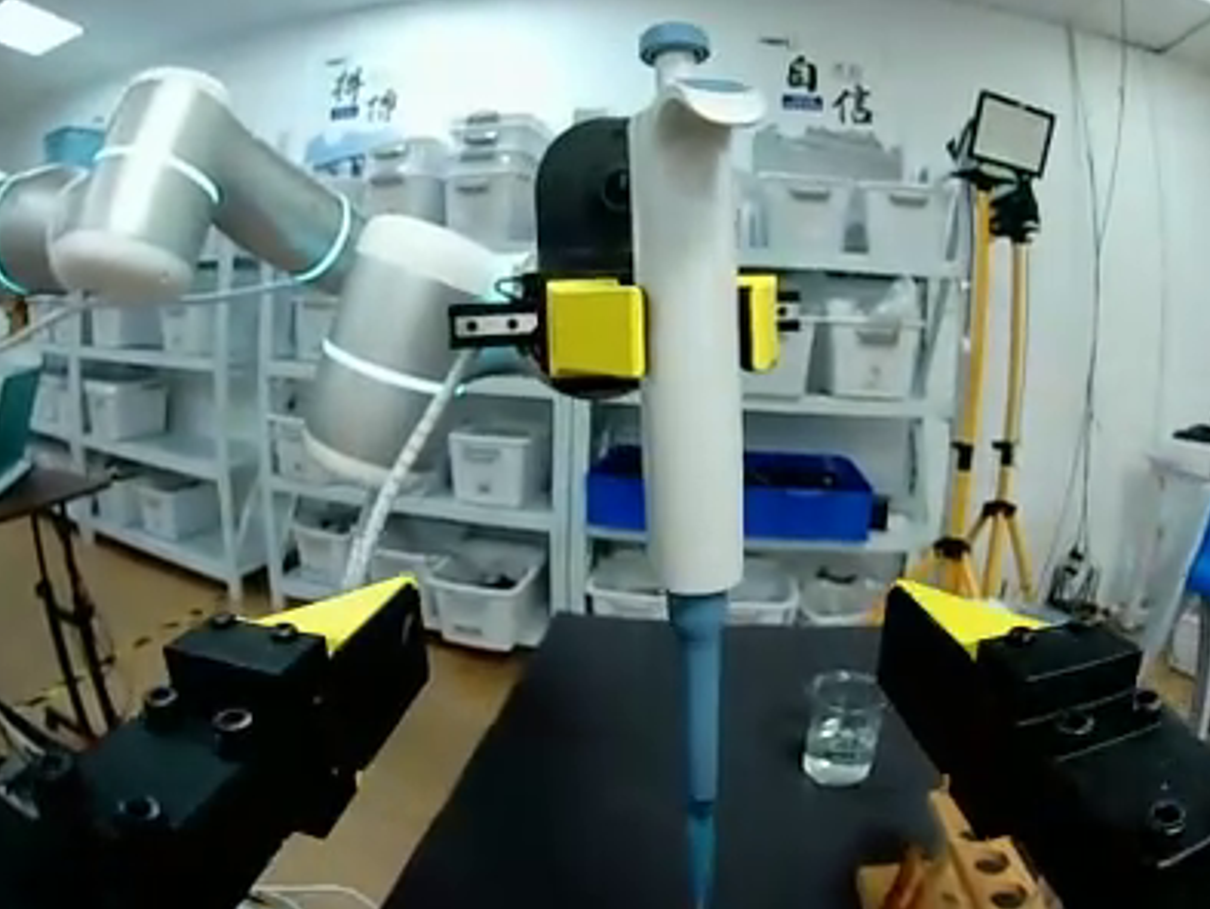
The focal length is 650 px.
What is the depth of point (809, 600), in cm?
199.9
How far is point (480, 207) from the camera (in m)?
1.951
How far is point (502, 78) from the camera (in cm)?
247.0
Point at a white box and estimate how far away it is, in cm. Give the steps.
Pixel: (499, 459)
Endpoints: (499, 422), (499, 505)
Apparent size = 505 − 422 = 83 px
Real size ≈ 26.9 cm
Depth = focal length × real size / apparent size = 650 × 26.9 / 83 = 210.7 cm
